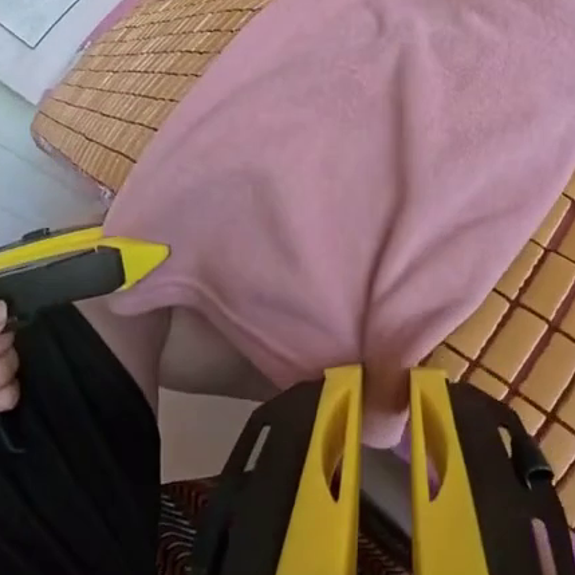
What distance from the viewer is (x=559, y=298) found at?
159 mm

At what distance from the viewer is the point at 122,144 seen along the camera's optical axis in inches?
17.02

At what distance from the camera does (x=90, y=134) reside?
0.512m

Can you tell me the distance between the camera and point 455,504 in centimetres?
6.0

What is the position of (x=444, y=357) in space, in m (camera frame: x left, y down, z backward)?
(-0.079, 0.034, -0.175)

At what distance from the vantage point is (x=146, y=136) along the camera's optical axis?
1.334 feet

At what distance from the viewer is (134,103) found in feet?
1.537

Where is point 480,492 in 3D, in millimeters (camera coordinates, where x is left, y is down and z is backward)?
(-39, 41, -61)

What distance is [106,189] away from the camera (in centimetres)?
42.0

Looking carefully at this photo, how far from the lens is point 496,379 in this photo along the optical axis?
0.159m

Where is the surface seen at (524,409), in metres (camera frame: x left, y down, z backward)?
(-0.112, 0.055, -0.147)

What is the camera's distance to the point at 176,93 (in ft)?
1.369
